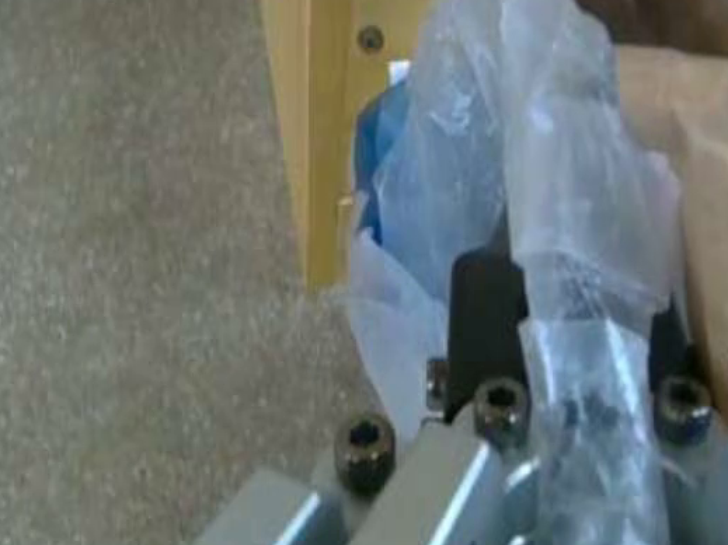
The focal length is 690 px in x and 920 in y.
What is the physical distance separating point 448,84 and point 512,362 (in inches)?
2.36

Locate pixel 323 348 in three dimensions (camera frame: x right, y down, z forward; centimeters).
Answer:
(-2.4, 3.7, 46.6)

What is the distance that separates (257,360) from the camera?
0.461 metres

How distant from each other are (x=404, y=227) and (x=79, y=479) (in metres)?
0.335

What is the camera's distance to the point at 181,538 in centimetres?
43.0

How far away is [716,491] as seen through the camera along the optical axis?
8.7cm

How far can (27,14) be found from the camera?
50.0cm

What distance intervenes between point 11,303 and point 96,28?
0.152 m

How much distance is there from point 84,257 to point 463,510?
1.408ft

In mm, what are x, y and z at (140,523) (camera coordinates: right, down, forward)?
(-127, 110, 431)

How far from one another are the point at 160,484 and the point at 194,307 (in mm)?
84

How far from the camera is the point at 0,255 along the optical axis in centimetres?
45.4

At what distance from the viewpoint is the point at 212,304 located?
46.9cm

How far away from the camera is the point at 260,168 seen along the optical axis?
1.625 ft

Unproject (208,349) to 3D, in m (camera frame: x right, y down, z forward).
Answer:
(-0.096, 0.036, 0.461)

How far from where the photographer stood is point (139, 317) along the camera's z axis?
463mm

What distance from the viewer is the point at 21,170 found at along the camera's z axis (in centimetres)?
47.0

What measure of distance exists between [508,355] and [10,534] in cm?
39.7
